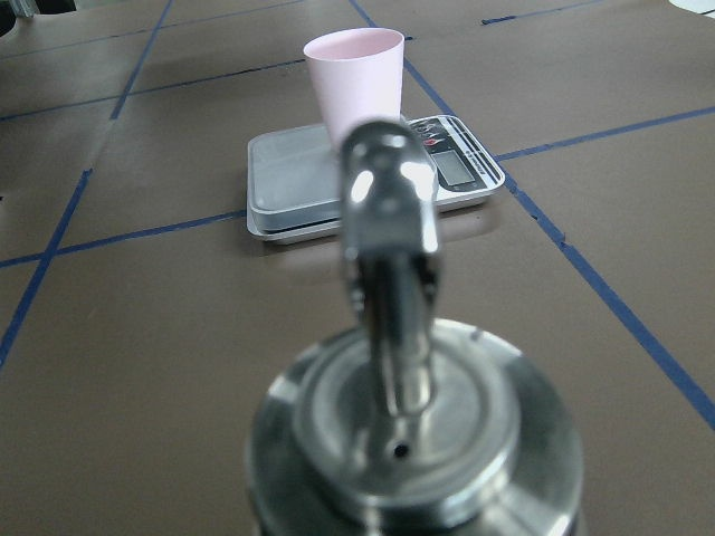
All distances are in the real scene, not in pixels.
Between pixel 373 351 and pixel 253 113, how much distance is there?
22.14 inches

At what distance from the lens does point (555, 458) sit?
0.475ft

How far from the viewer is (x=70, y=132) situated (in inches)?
26.51

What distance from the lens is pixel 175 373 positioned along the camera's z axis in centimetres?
32.0

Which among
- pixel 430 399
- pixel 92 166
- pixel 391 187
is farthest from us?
pixel 92 166

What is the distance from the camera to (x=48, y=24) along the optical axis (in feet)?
4.206

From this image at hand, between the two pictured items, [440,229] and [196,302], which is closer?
[196,302]

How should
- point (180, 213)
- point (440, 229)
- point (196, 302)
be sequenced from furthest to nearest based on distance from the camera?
point (180, 213)
point (440, 229)
point (196, 302)

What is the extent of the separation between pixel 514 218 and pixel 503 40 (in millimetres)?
434

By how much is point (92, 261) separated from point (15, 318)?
0.072 m

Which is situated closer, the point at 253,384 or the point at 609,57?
the point at 253,384

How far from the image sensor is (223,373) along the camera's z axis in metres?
0.315

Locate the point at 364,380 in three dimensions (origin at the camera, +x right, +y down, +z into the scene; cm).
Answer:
(0.2, 3.4, 15.3)

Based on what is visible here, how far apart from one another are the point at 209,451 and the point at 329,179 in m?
0.220

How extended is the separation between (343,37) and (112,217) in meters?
0.268

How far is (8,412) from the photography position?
31.4cm

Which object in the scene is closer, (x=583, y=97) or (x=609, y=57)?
(x=583, y=97)

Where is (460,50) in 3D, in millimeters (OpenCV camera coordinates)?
(140, -297, 711)

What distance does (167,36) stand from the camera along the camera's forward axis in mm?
1014

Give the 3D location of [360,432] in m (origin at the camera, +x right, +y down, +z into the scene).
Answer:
(0.000, 0.046, 0.142)

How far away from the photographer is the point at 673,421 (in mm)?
251

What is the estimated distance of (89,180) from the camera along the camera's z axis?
21.82 inches

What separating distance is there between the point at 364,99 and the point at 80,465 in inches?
11.68
